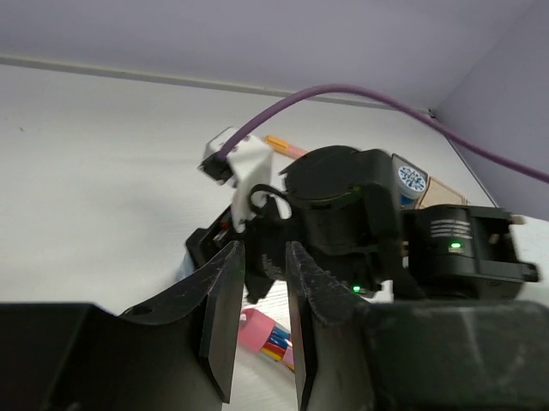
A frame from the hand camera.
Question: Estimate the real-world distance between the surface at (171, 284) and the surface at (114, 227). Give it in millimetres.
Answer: 104 millimetres

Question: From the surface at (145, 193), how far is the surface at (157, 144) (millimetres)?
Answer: 99 millimetres

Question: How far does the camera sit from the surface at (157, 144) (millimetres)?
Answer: 523 millimetres

